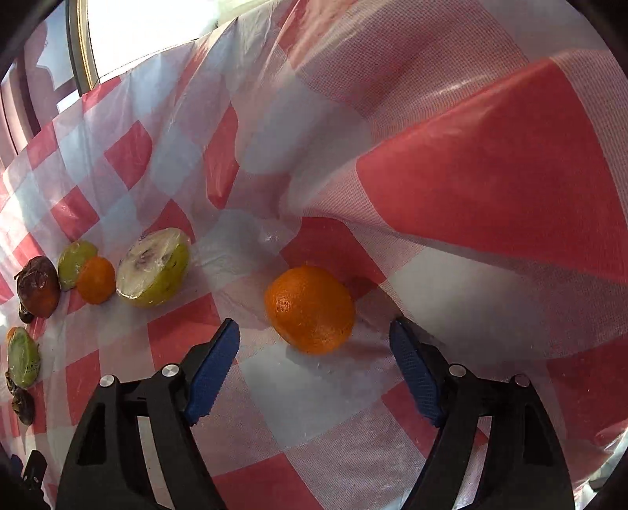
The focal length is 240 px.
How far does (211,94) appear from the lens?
12.7 cm

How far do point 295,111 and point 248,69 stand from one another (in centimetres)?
5.8

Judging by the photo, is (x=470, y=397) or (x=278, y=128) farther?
(x=278, y=128)

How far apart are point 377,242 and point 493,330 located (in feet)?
0.195

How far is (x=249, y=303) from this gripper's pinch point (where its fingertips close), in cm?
4.8

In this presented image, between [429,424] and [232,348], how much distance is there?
0.355 ft

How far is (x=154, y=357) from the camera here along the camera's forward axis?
0.407 ft

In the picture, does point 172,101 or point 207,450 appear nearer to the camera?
point 207,450

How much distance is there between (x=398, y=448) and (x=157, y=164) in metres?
0.266

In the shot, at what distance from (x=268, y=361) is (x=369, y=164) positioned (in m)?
0.111

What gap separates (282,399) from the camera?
11.1cm

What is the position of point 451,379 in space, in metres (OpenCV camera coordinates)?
(0.045, 0.039, 0.064)

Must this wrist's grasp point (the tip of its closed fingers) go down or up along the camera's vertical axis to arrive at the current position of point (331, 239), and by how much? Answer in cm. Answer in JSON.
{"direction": "up", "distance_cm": 4.8}

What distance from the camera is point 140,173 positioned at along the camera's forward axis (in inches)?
7.56

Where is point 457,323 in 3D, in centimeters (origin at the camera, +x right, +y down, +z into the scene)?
(5.2, 2.3, 7.6)

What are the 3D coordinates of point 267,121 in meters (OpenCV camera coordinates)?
(-0.020, -0.059, 0.088)

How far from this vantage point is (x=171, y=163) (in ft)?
0.543

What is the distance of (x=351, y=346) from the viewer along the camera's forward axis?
128 mm

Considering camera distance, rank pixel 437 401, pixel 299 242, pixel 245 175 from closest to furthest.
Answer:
pixel 437 401 < pixel 245 175 < pixel 299 242

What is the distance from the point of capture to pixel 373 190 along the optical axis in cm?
6.3

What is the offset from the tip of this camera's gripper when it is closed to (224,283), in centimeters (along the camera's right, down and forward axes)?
(-6.4, -2.1, 3.0)

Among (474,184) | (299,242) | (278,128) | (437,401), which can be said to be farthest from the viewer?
(299,242)

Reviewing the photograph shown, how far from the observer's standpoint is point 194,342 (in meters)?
0.132

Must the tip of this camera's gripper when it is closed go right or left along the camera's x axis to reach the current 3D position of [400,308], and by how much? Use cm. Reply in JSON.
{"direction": "right", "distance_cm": 3.7}

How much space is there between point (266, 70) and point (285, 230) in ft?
0.323

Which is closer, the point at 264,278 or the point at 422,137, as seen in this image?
the point at 422,137

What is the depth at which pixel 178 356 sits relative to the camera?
0.126 meters
